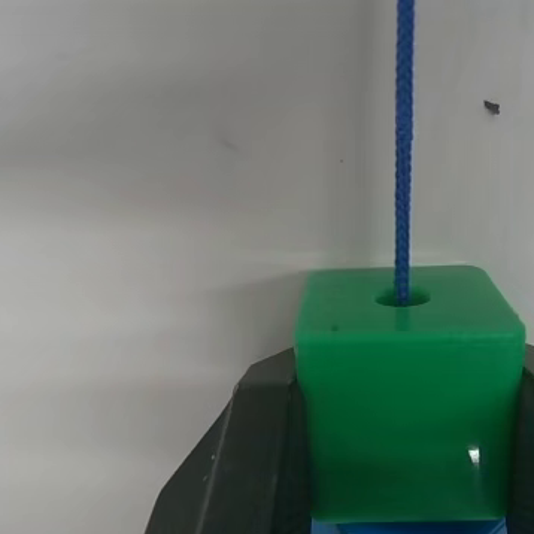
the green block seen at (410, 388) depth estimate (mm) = 76
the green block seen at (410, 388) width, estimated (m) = 0.03
